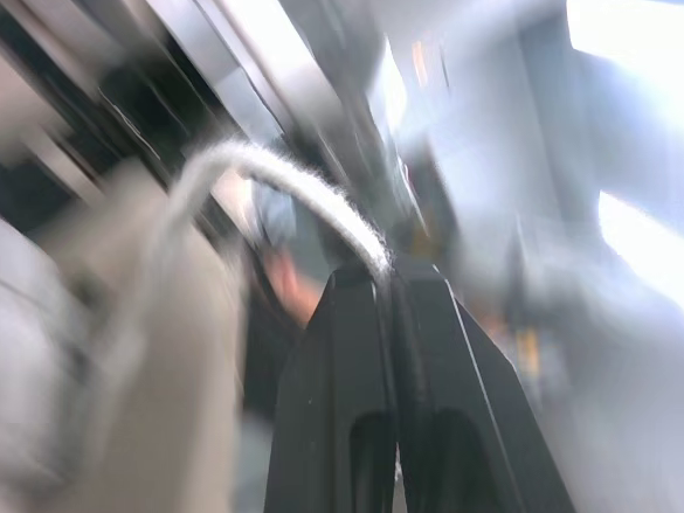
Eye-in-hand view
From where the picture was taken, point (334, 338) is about 65 millimetres away.
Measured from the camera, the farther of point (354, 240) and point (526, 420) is point (354, 240).
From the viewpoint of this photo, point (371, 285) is 74 millimetres away.
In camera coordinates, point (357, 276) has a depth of 76 millimetres.
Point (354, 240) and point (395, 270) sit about 9 millimetres from each other.
